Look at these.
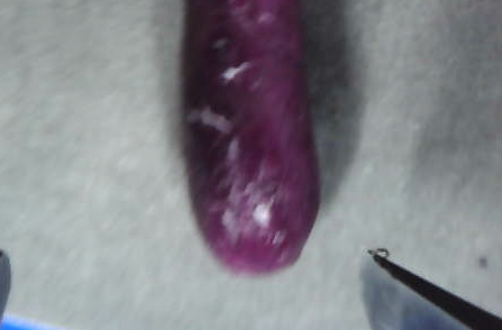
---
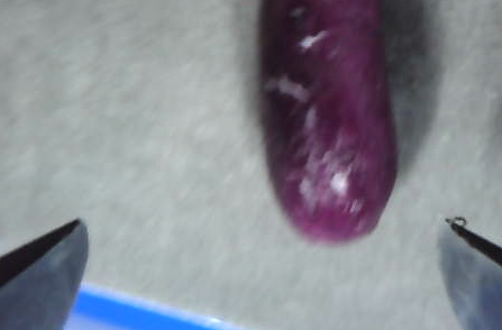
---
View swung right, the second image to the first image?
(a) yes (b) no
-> a
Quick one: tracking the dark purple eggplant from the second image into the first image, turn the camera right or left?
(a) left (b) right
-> a
